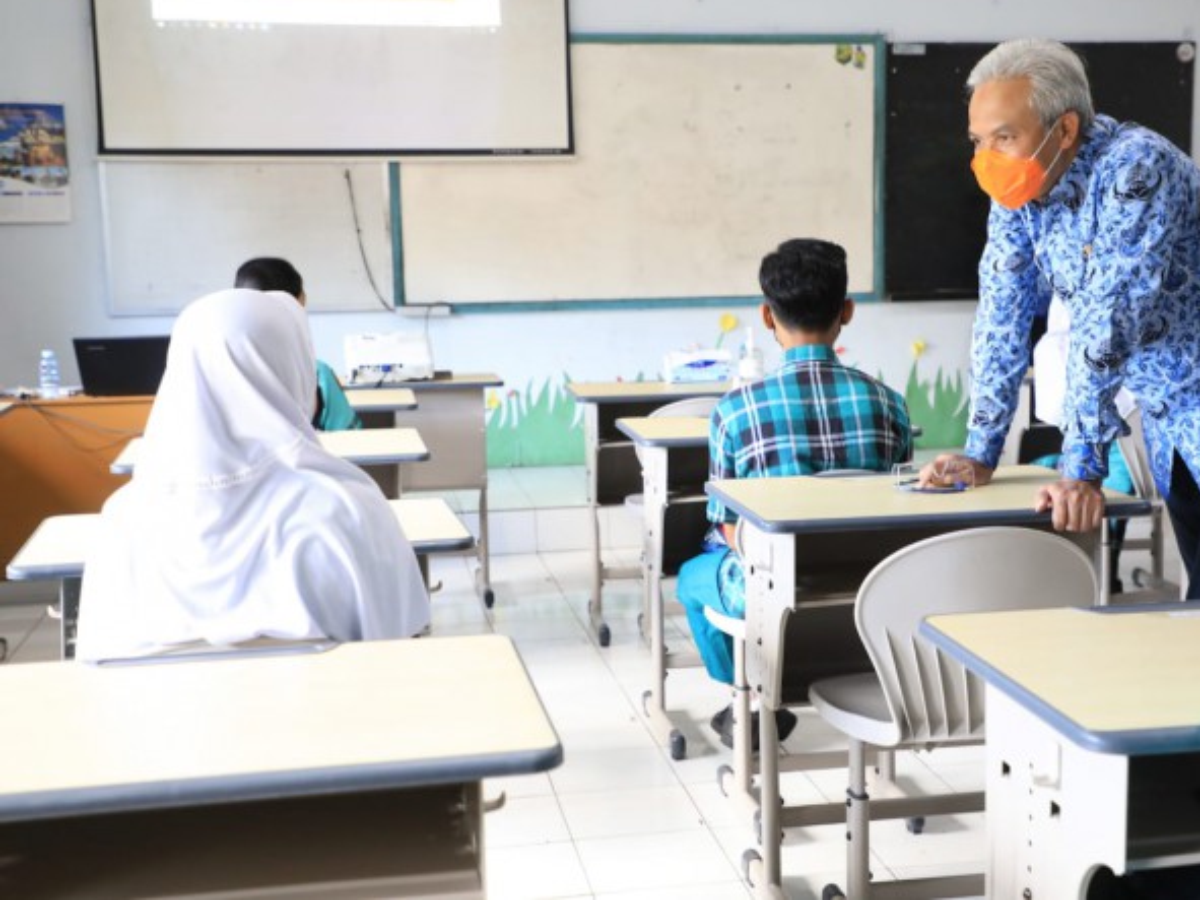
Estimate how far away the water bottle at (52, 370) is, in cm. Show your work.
Edges: (50, 349), (51, 397)
Physical size ≈ 19.1 cm
Size in pixels = sqrt((51 - 50)^2 + (397 - 349)^2) = 48 px
Focal length ≈ 1410 px
Depth = focal length * physical size / size in pixels = 1410 * 19.1 / 48 = 561.1 cm
